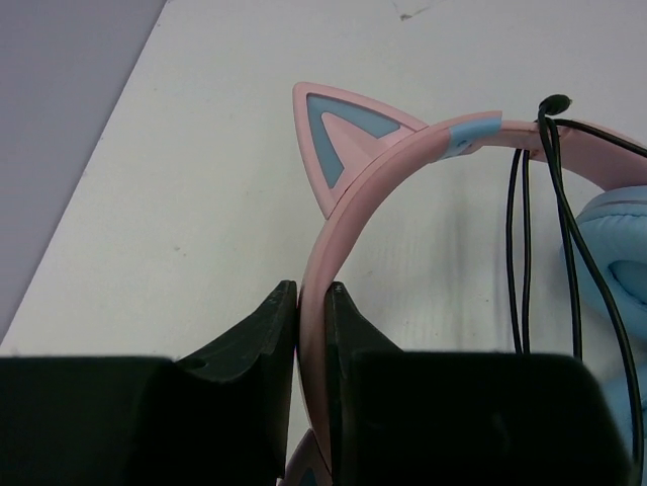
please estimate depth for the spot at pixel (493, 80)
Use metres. 0.275
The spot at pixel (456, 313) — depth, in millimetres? 220
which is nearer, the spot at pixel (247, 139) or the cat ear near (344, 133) cat ear near (344, 133)
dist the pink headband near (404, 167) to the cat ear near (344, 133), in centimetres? 2.5
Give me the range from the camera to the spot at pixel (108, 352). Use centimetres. 25.5
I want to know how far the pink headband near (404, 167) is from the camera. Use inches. 5.6
